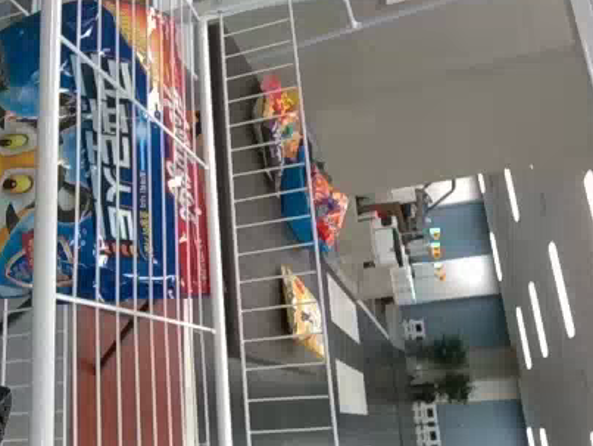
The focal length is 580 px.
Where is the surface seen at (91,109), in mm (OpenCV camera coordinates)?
(-175, -98, 485)

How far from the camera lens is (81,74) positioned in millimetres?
485

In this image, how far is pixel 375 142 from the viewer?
2034 mm

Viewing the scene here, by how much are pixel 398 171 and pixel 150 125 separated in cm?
178.9

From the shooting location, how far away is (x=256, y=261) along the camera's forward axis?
1.320 meters

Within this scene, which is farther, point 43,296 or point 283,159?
point 283,159

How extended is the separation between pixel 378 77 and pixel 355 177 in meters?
0.517

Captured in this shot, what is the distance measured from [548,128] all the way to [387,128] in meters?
0.534

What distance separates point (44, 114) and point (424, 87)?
1610 mm

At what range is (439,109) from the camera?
1.900 meters

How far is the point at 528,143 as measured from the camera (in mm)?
2095

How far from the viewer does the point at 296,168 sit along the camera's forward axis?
63.07 inches

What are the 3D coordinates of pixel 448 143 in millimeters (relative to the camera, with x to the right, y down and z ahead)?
(519, -275, 2069)

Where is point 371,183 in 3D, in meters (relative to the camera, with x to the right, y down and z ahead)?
(0.284, -0.153, 2.280)

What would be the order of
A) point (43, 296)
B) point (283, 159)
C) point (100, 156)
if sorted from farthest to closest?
point (283, 159) > point (100, 156) > point (43, 296)

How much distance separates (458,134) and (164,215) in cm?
167.8

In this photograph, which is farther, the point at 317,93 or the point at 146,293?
the point at 317,93

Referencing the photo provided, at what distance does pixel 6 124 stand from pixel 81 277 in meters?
0.146

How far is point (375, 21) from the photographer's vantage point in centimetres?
176.5

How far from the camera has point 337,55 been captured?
1836 mm

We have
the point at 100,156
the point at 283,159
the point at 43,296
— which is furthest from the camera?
the point at 283,159

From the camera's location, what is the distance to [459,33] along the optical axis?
174.8cm
